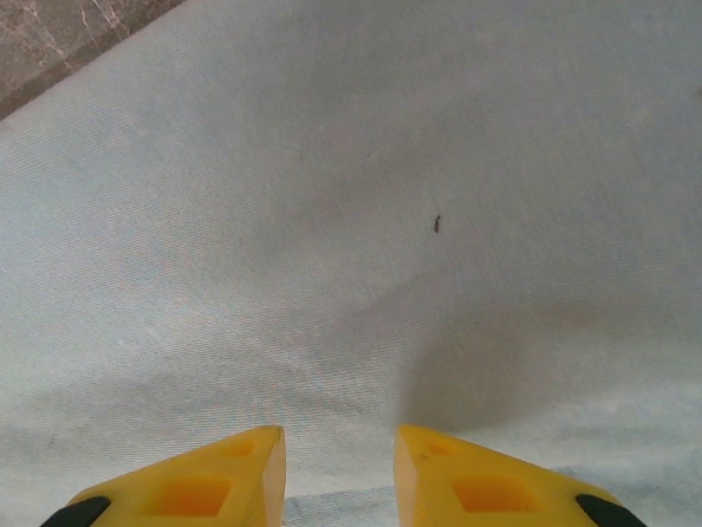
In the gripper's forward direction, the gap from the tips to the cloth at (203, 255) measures four centimetres.
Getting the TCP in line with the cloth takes three centimetres to the left and three centimetres up.
